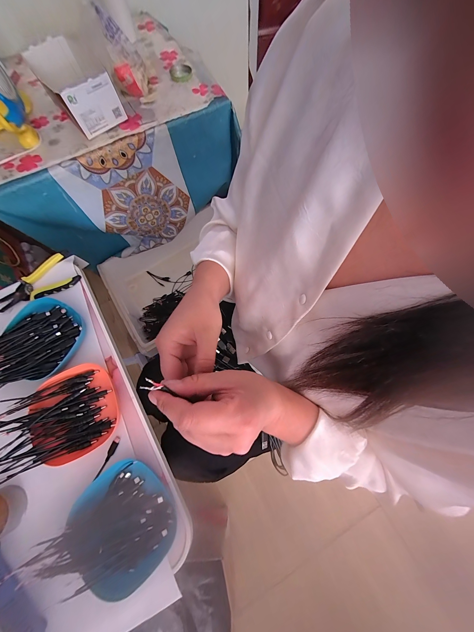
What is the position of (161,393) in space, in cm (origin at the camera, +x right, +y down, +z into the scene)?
(-6.3, 6.5, 18.5)

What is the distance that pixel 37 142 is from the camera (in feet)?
1.969

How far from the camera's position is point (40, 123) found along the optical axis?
0.618 m

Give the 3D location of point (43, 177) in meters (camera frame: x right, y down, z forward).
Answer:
(-0.482, -0.345, 0.556)

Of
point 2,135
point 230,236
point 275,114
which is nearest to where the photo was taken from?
point 275,114

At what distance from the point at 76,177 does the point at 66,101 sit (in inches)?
5.98

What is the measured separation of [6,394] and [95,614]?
0.341 metres

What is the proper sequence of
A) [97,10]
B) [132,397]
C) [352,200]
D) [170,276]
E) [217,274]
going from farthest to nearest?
[170,276], [97,10], [132,397], [217,274], [352,200]

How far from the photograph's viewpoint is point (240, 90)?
46.03 inches

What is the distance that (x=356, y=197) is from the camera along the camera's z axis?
166mm

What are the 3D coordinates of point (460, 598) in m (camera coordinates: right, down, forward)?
(1.127, 1.424, 1.123)

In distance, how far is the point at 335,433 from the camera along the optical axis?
0.241 m

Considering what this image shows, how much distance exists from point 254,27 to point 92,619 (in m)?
2.007

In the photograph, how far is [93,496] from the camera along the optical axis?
1.068 ft

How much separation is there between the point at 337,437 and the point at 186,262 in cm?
95.9

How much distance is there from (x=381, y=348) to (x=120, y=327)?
106.6cm

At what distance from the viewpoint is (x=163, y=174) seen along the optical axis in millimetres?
707

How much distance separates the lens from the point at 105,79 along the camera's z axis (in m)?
0.520

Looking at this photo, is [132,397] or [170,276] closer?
[132,397]

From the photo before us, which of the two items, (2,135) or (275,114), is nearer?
(275,114)

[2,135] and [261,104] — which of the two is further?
[2,135]

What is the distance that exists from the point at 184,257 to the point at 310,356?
95.4 cm

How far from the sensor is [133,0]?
2.432 ft
